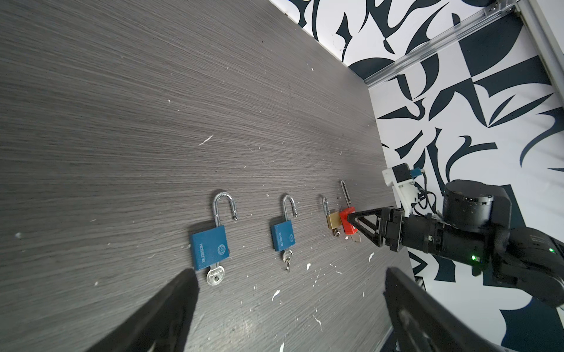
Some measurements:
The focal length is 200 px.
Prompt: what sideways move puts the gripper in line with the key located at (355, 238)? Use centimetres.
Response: 15.8 cm to the right.

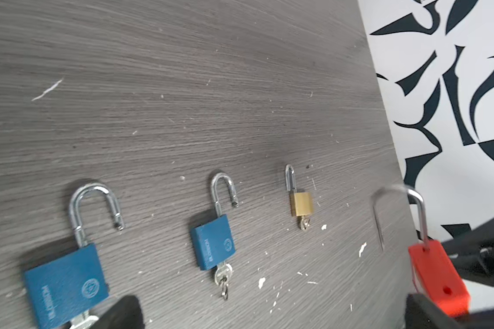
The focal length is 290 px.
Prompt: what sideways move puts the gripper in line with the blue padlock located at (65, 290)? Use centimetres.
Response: 11.8 cm to the left.

